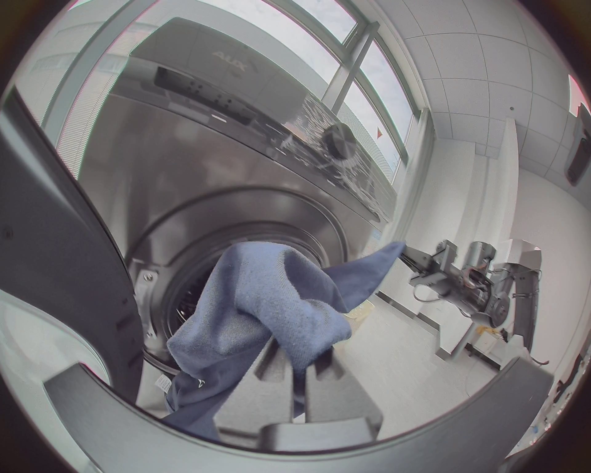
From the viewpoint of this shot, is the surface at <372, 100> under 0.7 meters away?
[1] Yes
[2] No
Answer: 2
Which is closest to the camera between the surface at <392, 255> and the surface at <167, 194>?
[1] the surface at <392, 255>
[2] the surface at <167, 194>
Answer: 2
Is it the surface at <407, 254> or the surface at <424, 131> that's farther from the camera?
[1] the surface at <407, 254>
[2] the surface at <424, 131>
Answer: 2
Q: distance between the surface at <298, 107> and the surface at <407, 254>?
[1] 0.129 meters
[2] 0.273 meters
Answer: 2
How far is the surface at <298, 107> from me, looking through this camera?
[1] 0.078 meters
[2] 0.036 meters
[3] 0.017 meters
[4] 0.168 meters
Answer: 4
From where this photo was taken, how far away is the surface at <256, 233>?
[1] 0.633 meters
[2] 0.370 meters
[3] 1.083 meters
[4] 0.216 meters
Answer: 4
